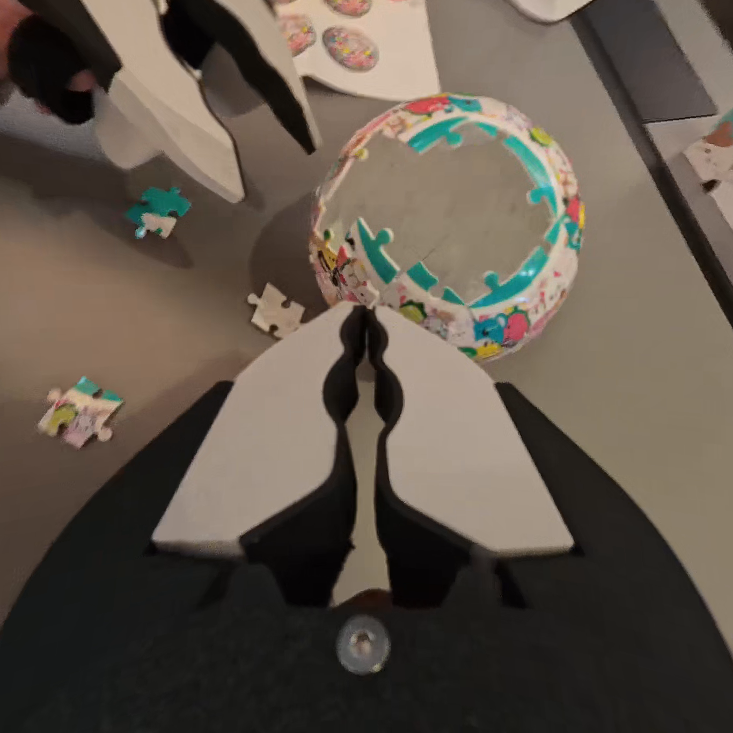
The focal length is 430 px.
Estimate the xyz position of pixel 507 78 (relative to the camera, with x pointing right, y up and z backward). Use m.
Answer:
(0.120, 0.247, -0.353)

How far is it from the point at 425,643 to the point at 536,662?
12 millimetres

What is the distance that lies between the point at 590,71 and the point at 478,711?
486 mm

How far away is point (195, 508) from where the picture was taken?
0.227 feet

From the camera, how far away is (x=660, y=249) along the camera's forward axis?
1.100 feet

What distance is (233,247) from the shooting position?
266 mm

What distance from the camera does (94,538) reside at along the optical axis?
0.213ft

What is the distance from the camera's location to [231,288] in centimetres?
25.9

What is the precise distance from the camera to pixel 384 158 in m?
0.16

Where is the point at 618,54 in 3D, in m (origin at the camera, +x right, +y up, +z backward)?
(0.236, 0.294, -0.387)

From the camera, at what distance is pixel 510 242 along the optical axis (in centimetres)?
15.8

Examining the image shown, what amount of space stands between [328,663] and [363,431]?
0.668 feet

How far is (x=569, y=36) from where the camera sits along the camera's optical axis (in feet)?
1.25

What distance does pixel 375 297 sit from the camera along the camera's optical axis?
0.572ft

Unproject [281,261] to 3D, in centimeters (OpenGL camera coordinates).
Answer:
(-5.4, 6.8, -27.0)

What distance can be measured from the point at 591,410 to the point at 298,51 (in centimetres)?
32.8

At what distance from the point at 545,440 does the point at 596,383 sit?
24.3 cm
